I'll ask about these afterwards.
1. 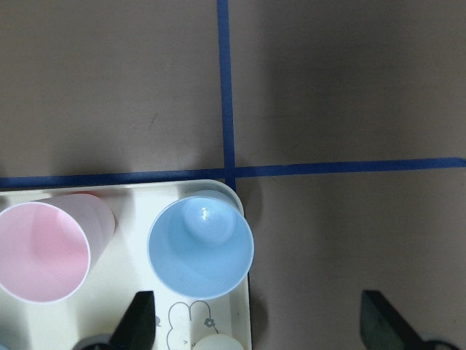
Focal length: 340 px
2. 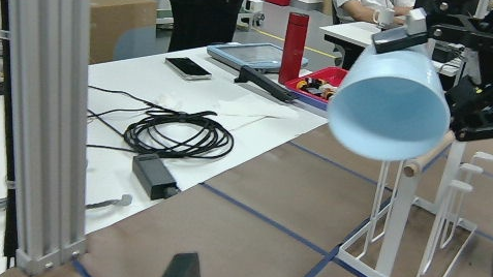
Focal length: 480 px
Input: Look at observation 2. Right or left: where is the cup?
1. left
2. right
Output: 2. right
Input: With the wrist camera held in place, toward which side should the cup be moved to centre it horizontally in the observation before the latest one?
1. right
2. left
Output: 1. right
